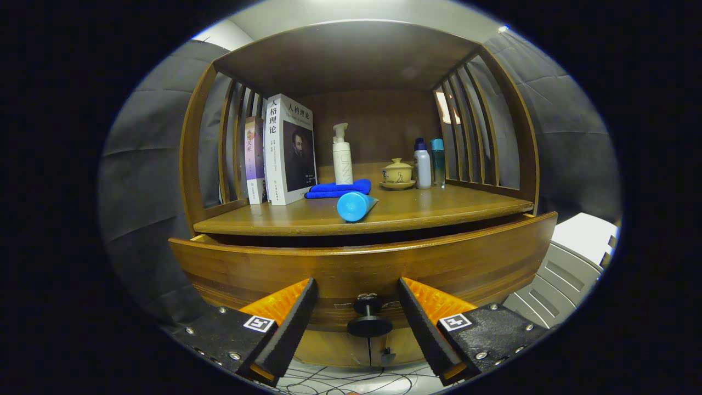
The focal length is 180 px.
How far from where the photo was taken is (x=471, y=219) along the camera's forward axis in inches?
7.16

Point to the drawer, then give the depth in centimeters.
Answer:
(362,263), 13.7 centimeters

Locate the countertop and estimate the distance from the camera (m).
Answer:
(428,211), 0.208 m

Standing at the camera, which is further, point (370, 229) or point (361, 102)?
point (361, 102)

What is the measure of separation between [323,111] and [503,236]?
1.848ft

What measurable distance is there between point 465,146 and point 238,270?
1.642 ft

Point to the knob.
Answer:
[368, 318]

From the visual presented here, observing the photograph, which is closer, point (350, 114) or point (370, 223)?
point (370, 223)

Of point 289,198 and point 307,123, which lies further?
point 307,123

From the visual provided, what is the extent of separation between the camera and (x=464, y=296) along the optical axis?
0.146 meters

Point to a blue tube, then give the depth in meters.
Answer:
[356, 205], 0.184 meters

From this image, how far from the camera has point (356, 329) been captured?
107 millimetres

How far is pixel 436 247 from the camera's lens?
134 mm

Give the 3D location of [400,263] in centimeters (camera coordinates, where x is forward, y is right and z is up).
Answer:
(13.7, 3.7, -5.5)

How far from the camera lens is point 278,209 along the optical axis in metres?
0.287

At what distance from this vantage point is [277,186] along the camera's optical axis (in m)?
0.320

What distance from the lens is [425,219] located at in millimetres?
183

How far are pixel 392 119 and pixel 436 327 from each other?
0.567 metres

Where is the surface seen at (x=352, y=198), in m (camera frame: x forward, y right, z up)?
(0.184, -0.003, 0.007)

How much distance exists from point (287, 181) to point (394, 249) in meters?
0.272

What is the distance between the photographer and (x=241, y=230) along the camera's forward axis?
0.630 ft
